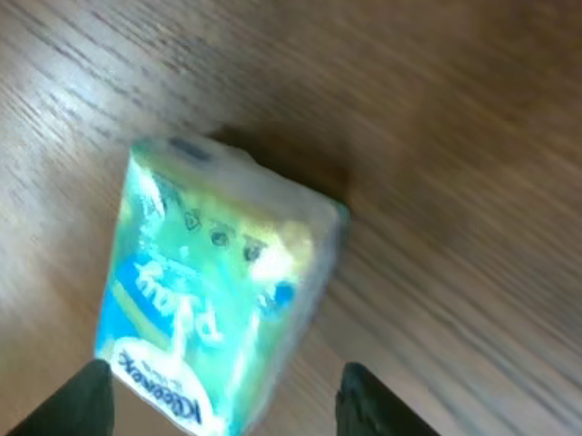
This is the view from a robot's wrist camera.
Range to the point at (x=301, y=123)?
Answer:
Around 131 mm
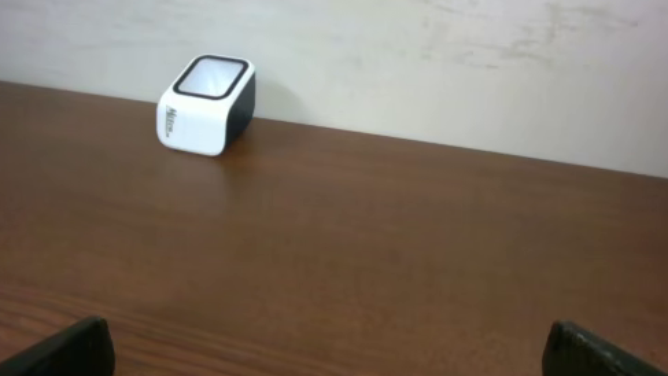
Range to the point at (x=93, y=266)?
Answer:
Around 355 mm
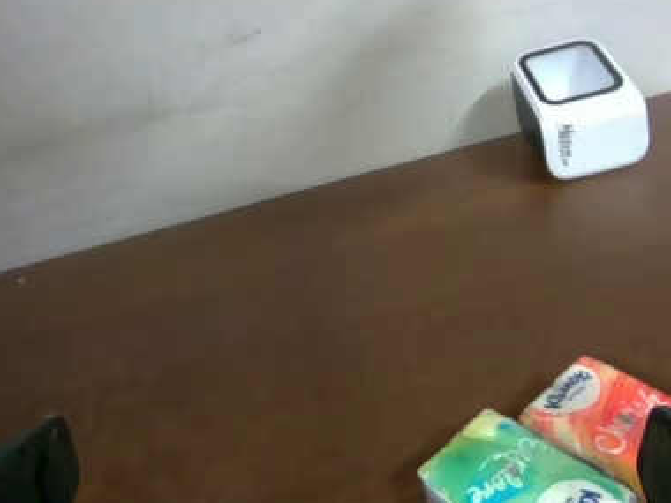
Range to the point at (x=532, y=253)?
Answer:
Around 428 mm
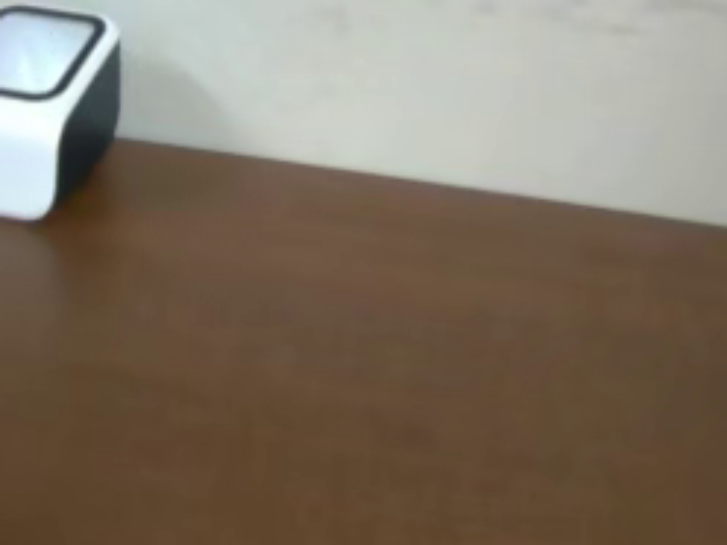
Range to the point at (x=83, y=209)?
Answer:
Around 544 mm
